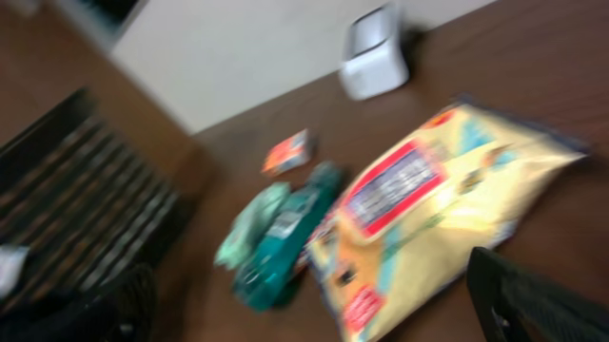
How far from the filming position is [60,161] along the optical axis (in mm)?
444

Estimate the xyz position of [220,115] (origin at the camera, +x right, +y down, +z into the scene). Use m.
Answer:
(-0.252, -0.168, 0.955)

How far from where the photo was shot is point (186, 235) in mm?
550

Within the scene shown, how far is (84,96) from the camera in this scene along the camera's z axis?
1.521ft

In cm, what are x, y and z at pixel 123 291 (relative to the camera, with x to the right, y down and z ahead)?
(-4.3, 3.0, 7.4)

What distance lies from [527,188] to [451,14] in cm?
42.0

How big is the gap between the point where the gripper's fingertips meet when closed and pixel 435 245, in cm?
15.3

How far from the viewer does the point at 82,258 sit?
462 mm

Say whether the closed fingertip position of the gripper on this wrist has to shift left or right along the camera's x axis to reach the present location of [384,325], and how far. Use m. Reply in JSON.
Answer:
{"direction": "right", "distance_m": 0.053}

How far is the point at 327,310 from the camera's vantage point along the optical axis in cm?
27.1

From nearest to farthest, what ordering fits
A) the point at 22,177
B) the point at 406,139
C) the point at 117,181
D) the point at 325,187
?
the point at 406,139, the point at 325,187, the point at 22,177, the point at 117,181

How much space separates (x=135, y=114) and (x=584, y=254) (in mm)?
1087

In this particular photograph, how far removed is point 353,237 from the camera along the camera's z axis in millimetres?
227

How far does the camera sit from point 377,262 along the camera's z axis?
0.210 meters

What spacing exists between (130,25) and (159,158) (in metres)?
0.405

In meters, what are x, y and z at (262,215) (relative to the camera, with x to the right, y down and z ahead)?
(-0.049, 0.057, 0.383)

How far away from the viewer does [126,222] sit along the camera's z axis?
1.676 ft

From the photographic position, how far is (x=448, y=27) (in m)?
0.501

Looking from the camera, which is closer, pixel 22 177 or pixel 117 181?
pixel 22 177

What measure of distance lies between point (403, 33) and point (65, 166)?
0.557 metres

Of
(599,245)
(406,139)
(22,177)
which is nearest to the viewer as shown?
(599,245)

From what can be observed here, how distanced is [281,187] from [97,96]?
81.5 cm

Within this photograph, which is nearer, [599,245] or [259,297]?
[599,245]

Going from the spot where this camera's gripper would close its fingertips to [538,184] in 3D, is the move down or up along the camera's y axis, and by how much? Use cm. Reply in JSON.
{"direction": "up", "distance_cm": 2.5}

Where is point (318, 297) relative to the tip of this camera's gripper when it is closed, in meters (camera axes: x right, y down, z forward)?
(0.016, 0.084, 0.191)

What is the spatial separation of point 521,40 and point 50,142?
24.95 inches

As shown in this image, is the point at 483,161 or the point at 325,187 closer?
the point at 483,161
